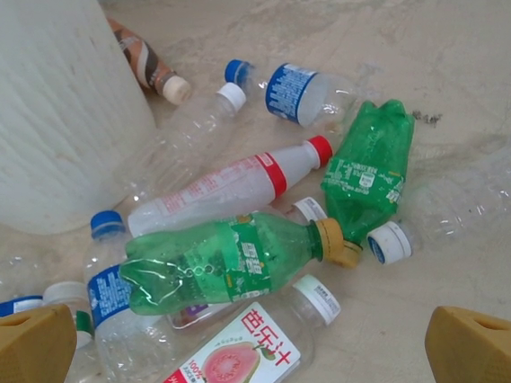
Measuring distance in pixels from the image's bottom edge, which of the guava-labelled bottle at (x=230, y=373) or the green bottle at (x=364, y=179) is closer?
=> the guava-labelled bottle
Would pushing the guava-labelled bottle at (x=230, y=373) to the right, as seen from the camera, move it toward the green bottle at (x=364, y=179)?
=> yes
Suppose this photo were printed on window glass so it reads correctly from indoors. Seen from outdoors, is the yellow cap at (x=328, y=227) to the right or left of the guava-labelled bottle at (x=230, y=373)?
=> left
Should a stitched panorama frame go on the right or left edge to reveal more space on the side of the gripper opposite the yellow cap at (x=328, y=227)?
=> left
